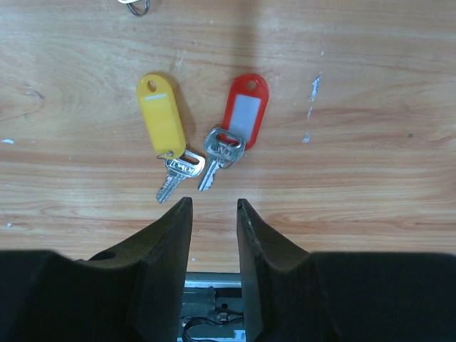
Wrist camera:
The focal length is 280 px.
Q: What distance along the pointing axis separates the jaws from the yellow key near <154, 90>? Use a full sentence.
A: Along the tool axis, the yellow key near <154, 90> sits beyond the tool tip by 0.050 metres.
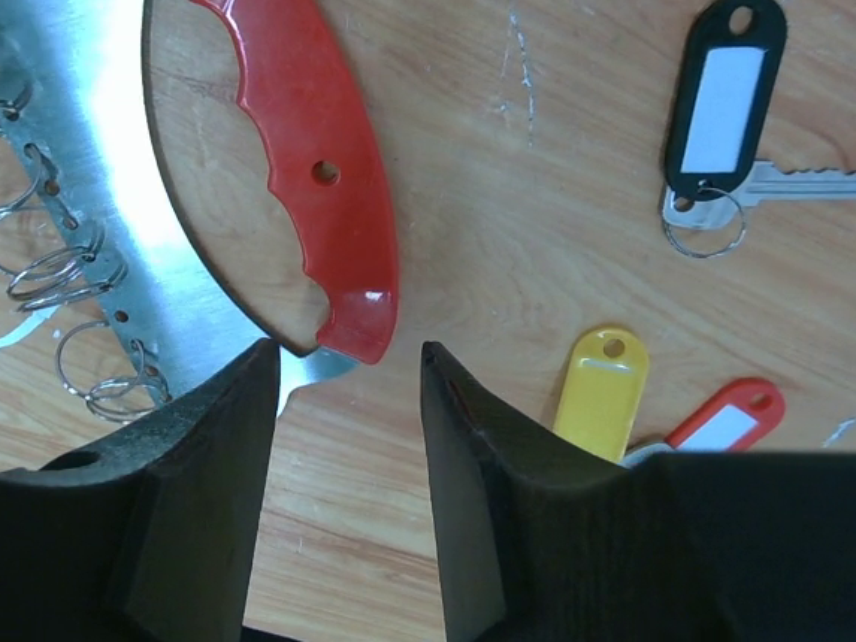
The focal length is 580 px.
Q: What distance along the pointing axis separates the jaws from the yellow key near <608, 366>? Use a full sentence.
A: Along the tool axis, the yellow key near <608, 366> sits beyond the tool tip by 0.010 metres.
